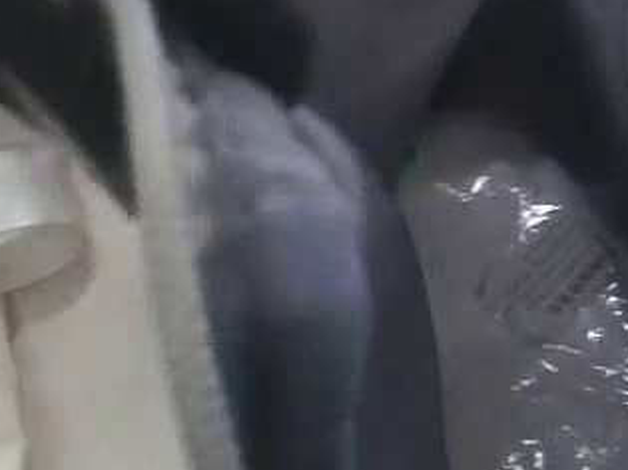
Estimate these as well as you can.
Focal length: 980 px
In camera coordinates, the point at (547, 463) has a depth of 33 cm.
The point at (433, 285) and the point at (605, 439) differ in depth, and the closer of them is the point at (605, 439).
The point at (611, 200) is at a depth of 37 cm.
